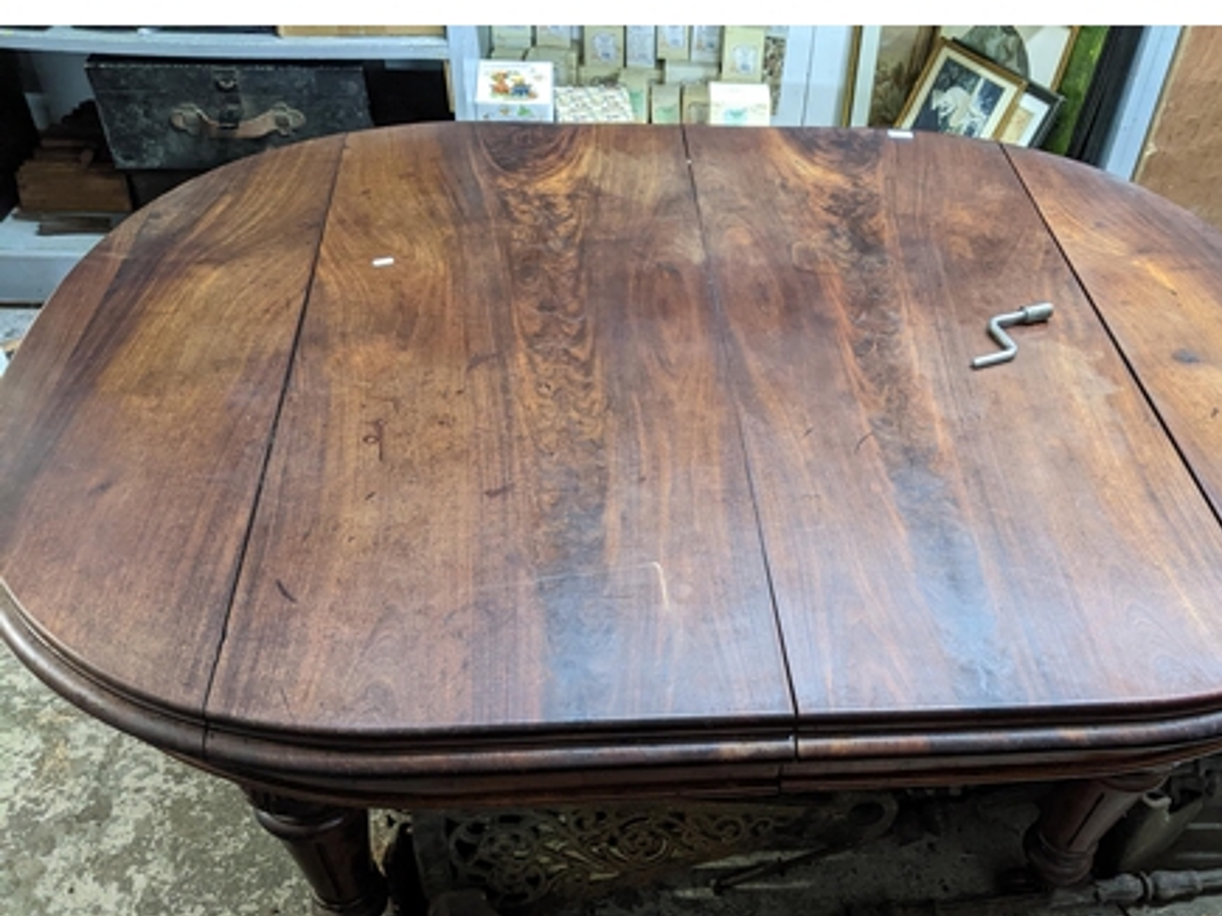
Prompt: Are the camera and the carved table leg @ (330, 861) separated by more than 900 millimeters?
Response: Yes.

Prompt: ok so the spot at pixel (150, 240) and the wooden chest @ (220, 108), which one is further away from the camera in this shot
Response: The wooden chest @ (220, 108).

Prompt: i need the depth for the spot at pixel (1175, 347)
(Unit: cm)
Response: 217.5 centimeters.

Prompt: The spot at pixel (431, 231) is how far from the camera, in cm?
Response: 228.1 centimeters.

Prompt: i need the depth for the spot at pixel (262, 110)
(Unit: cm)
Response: 313.3 centimeters.

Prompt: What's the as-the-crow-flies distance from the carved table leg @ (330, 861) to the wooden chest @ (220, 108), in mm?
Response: 1708 millimeters.

